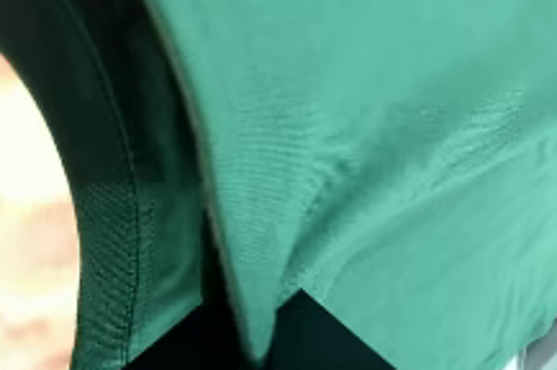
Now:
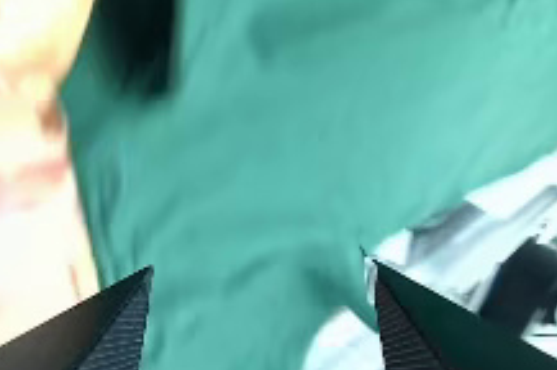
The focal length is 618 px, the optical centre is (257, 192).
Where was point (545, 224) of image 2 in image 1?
out of view
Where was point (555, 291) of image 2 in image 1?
out of view
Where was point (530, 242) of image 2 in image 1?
out of view
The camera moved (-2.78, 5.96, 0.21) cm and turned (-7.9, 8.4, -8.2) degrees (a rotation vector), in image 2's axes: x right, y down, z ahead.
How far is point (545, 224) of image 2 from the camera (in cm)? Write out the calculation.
In image 1: out of view, so can't triangulate
Depth by eye ≈ 86.3 cm
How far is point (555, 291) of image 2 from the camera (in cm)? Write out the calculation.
In image 1: out of view, so can't triangulate
Depth by eye ≈ 76.8 cm
